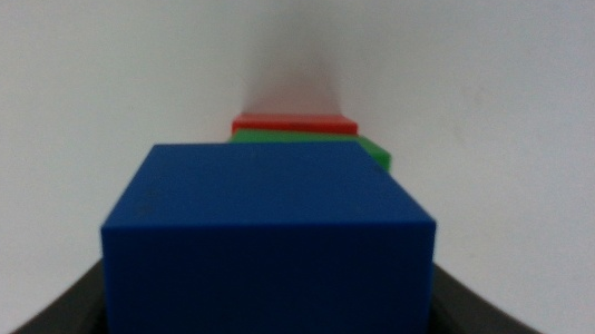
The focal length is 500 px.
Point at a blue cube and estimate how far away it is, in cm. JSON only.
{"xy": [266, 244], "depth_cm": 8.5}
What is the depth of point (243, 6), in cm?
23.5
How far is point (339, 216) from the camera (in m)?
0.088
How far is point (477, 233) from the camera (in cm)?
24.1
